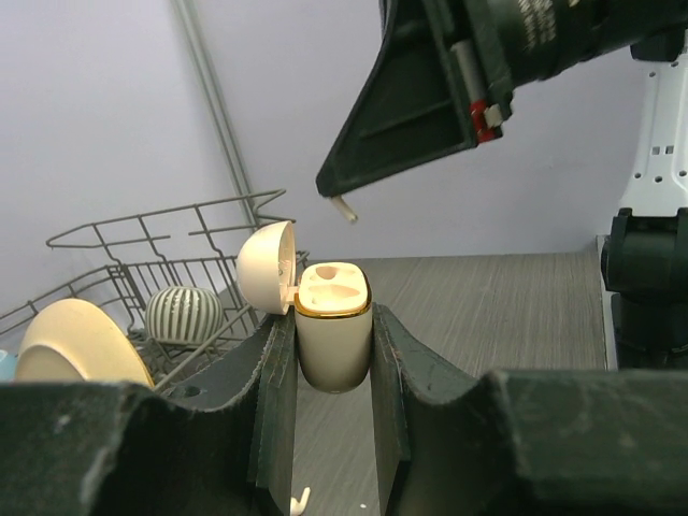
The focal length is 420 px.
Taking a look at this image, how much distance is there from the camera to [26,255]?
2.066ft

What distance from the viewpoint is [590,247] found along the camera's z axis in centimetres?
71.2

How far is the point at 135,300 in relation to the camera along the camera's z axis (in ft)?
2.45

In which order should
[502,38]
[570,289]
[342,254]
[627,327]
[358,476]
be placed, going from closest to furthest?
1. [502,38]
2. [358,476]
3. [627,327]
4. [570,289]
5. [342,254]

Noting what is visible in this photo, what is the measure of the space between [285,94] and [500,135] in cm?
72.5

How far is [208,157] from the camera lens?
3.040 ft

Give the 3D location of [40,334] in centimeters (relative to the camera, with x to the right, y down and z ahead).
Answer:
(-25.6, 6.3, 35.1)

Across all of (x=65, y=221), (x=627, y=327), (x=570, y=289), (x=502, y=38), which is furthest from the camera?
(x=65, y=221)

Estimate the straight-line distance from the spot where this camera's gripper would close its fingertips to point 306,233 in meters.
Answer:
0.83

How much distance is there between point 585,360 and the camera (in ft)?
1.50

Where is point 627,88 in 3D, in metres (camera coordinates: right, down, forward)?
(0.407, -0.248, 0.602)

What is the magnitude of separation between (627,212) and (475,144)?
285mm

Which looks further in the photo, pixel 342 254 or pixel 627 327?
pixel 342 254

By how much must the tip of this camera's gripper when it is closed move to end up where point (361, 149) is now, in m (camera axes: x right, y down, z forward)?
(0.012, -0.075, 0.069)

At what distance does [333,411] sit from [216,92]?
0.74 metres

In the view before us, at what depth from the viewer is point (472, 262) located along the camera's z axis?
0.74 metres

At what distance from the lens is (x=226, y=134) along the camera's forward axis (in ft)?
3.11

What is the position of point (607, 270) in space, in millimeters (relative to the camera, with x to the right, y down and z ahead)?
(256, 10, 407)

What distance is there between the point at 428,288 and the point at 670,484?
0.68 metres

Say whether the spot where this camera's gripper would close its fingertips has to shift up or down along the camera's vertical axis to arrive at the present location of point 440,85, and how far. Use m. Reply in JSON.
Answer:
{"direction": "up", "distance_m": 0.104}

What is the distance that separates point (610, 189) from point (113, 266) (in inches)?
32.37

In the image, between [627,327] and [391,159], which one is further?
[627,327]

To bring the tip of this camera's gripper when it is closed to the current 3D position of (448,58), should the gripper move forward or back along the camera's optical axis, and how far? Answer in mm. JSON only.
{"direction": "forward", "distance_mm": 43}

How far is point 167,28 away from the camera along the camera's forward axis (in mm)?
831

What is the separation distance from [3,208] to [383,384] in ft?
2.39

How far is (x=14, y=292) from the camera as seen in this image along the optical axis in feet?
2.03

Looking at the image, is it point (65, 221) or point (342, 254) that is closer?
point (65, 221)
